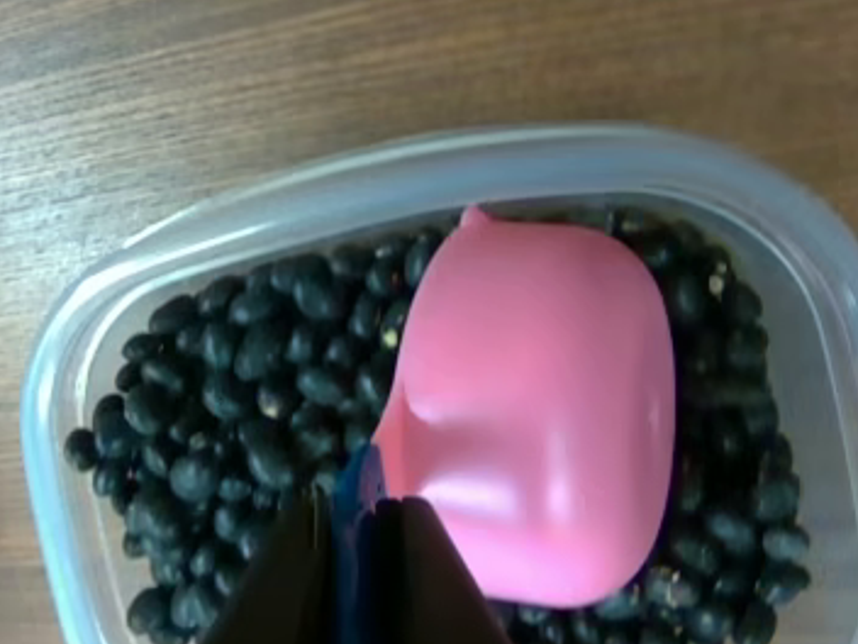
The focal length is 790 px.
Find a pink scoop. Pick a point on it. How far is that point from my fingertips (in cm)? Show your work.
Where the fingertips would meet: at (361, 534), depth ≈ 9.5 cm
Pink scoop: at (525, 432), depth ≈ 13.1 cm
Forward = object depth - fingertip depth = 13.1 - 9.5 = 3.6 cm
Right of the fingertips ≈ 2.7 cm
Down from the fingertips ≈ -0.4 cm
Straight-line distance = √(forward² + right² + down²) = √(3.6² + 2.7² + (-0.4)²) = 4.5 cm
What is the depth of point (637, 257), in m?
0.143
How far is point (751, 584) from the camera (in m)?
0.150
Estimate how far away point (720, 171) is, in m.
0.126
